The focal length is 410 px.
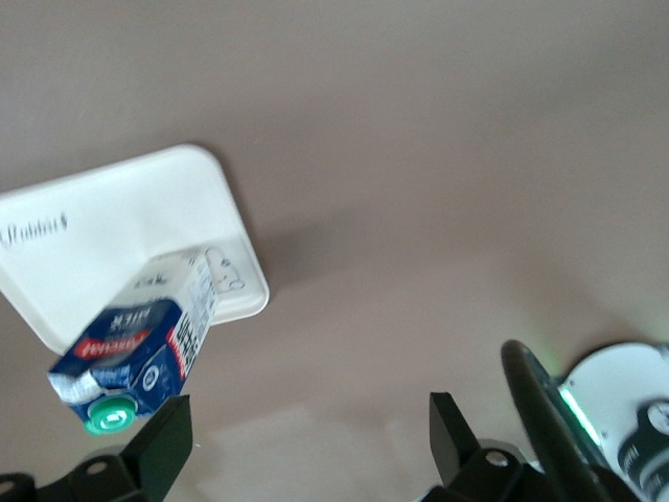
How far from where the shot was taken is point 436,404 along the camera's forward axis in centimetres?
13.8

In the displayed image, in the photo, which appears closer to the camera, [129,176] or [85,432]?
[129,176]

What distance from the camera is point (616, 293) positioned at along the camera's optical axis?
1.732 feet

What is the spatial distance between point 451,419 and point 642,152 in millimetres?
458

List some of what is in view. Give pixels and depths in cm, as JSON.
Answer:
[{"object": "tray", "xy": [115, 230], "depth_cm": 45.0}, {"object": "milk", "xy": [141, 350], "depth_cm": 30.5}]

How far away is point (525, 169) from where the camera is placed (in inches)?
17.33

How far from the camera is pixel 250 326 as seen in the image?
530mm

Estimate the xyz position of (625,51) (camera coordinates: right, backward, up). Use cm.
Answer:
(27.8, -38.6, 19.4)

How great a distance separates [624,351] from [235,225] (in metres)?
0.550

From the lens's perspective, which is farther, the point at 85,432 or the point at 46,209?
the point at 85,432

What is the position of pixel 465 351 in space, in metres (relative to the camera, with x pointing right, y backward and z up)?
(0.181, -0.567, -0.139)

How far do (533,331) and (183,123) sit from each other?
50.9 cm

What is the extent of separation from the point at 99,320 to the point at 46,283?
7.29 inches

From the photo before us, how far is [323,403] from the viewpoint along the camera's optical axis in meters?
0.606

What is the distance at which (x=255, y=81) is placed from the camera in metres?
0.386

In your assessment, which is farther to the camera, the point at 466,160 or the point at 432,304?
the point at 432,304

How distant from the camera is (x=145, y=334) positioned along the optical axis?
32.4cm

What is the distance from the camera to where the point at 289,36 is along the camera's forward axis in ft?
1.210
